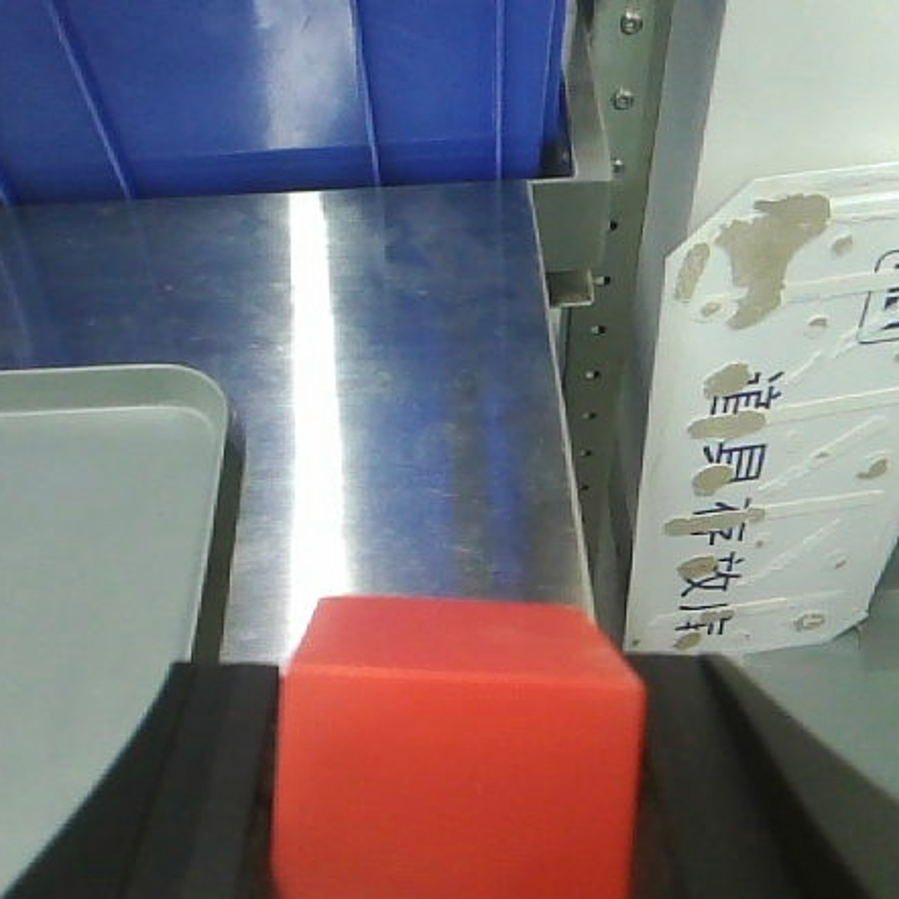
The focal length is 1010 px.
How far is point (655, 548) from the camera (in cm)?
107.7
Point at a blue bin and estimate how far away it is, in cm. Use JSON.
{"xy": [202, 94], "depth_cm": 49.8}
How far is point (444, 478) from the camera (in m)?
0.394
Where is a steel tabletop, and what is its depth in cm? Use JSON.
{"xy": [385, 346], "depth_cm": 44.6}
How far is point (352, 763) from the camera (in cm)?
8.4
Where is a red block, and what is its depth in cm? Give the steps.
Location: (458, 782)
Edge pixels: (274, 782), (638, 799)
Span in pixels = √((638 - 274)² + (799 - 782)²) = 364 px
Real span ≈ 3.1 cm
Depth = focal length · real span / span in pixels = 1010 · 3.1 / 364 = 8.6 cm
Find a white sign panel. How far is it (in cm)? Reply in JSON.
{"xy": [832, 407], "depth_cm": 95.3}
